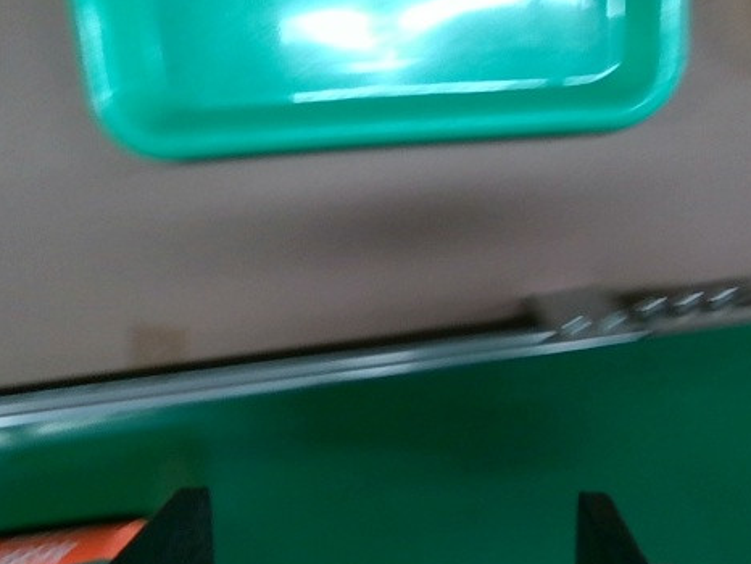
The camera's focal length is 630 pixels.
What left/right and up/down correction puts the green tray near (252, 21) dead ahead of the jaws (meters)?
The planar move that aligns the end effector with the green tray near (252, 21) is 0.073 meters to the left and 0.162 meters up.
How far does the camera sit from the green tray near (252, 21) (meters)?
From the viewpoint of this photo, the green tray near (252, 21) is 0.278 meters away.
